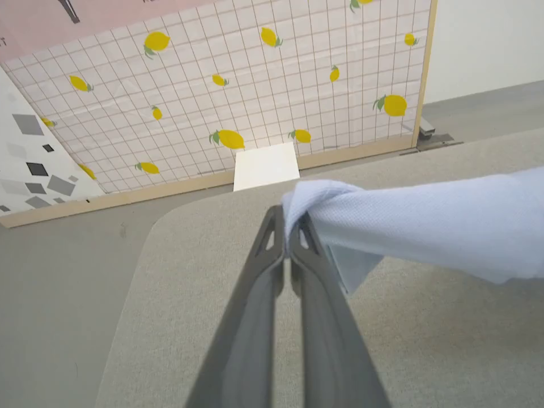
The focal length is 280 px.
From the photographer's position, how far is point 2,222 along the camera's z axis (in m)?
1.216

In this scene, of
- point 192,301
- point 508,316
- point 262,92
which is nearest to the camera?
point 508,316

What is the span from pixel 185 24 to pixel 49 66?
42.7 cm

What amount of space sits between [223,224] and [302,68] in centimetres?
60.0

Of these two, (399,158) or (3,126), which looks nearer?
(399,158)

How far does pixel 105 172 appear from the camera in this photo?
1.058 meters

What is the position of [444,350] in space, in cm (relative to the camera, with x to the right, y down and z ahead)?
(18.3, 15.6, 28.9)

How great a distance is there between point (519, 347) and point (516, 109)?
127.7 cm

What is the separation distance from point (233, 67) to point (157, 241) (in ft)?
1.897

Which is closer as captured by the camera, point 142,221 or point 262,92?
point 262,92

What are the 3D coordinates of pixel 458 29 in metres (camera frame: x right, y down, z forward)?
(0.680, -0.637, 0.944)

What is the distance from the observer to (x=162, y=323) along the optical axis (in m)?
0.390

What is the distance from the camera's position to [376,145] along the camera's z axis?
1.063m

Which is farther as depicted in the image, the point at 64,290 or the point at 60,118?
the point at 64,290

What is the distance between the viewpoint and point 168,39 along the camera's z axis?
0.753 m

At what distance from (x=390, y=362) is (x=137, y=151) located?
1.007 m

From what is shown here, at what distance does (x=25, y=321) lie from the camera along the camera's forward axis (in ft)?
2.990

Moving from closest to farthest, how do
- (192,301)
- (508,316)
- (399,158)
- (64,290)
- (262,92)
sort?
1. (508,316)
2. (192,301)
3. (399,158)
4. (262,92)
5. (64,290)

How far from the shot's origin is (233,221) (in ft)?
1.609

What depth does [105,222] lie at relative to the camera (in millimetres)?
1147

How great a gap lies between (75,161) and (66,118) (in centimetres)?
18.1

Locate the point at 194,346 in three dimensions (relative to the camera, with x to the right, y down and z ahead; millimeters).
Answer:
(-98, 180, 354)

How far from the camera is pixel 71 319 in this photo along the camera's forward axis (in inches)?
34.83
